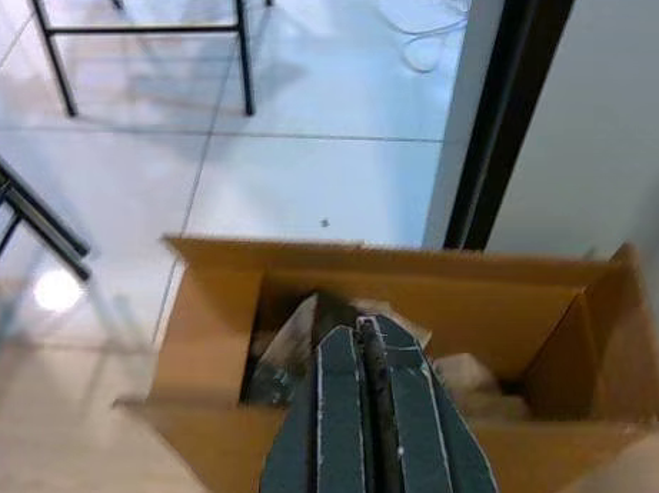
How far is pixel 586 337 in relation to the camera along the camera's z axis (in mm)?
584

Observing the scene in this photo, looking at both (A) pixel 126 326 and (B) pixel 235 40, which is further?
(B) pixel 235 40

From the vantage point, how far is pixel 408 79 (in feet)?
4.179

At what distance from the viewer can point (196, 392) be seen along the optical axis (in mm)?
529

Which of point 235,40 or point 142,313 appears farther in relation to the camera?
point 235,40

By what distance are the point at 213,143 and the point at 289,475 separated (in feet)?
3.773

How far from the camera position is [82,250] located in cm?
92.6

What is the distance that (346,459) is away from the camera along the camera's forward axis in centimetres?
6.9

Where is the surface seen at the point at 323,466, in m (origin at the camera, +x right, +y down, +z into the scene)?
(-0.001, 0.027, 0.069)

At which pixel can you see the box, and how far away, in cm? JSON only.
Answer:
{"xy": [419, 449], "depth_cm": 7.0}

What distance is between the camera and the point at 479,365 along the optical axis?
0.739 metres

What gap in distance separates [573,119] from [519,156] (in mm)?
54

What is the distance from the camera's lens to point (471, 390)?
0.731 meters

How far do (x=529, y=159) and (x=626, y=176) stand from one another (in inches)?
3.37

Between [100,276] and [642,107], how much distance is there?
835 mm

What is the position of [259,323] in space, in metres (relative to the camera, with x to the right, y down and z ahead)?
(-0.075, 0.083, 0.619)

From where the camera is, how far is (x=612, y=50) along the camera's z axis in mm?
409

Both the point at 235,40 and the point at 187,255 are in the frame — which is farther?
the point at 235,40
